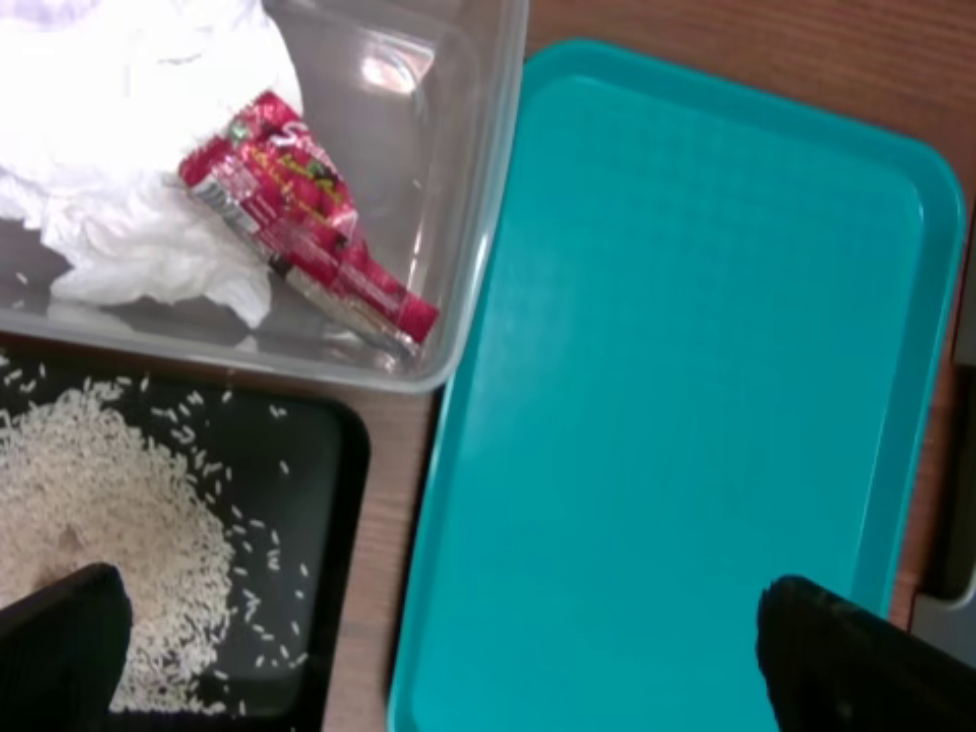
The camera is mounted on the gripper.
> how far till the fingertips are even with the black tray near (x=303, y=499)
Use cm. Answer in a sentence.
Projected onto the approach axis, the distance from the fingertips to the black tray near (x=303, y=499) comes to 20.8 centimeters.
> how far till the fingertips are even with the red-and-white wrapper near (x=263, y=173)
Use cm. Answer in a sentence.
Projected onto the approach axis, the distance from the fingertips to the red-and-white wrapper near (x=263, y=173) comes to 23.0 centimeters.
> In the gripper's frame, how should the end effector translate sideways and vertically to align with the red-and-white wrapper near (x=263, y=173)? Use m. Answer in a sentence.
Aligning the claw with the red-and-white wrapper near (x=263, y=173) in the tool frame takes 0.081 meters to the left and 0.021 meters up.
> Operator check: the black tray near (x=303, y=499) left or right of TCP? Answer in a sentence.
Compared with the jaws, the black tray near (x=303, y=499) is off to the left.
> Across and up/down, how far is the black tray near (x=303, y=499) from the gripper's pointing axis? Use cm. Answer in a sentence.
Aligning the claw with the black tray near (x=303, y=499) in gripper coordinates takes 7.4 centimeters to the left and 14.0 centimeters down.
